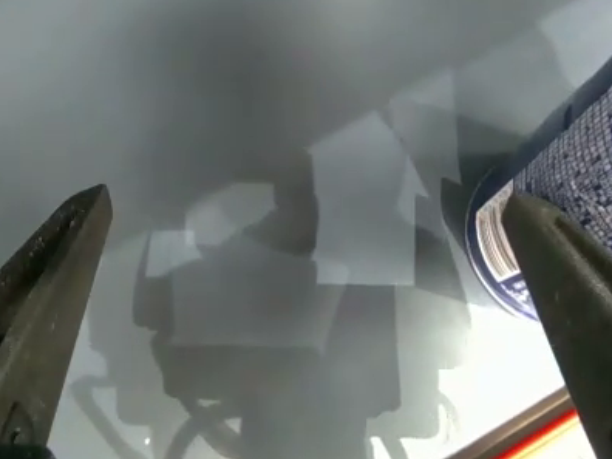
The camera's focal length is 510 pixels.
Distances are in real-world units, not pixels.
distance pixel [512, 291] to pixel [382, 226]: 46mm
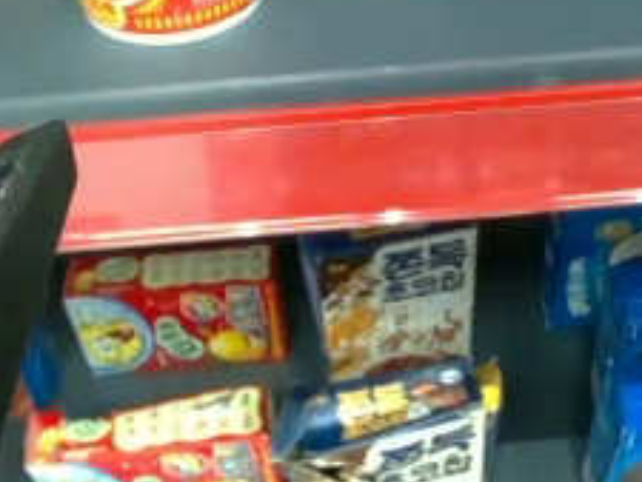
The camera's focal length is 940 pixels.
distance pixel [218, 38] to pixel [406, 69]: 64mm
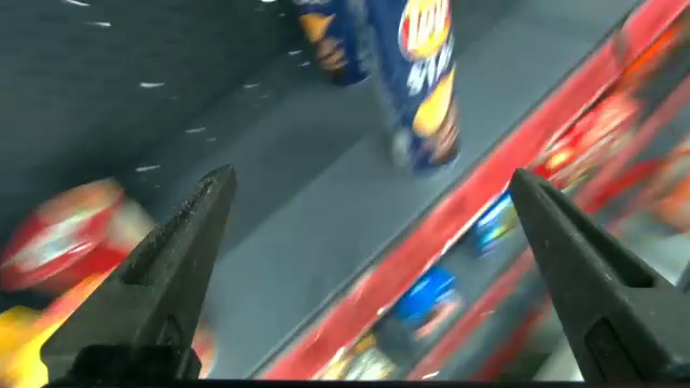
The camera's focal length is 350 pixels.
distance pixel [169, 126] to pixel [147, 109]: 33mm
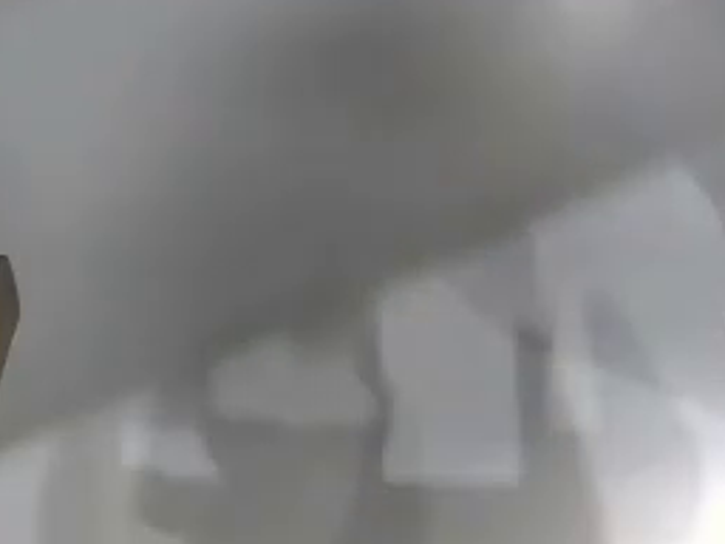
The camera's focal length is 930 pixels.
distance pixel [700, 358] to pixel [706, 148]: 64mm
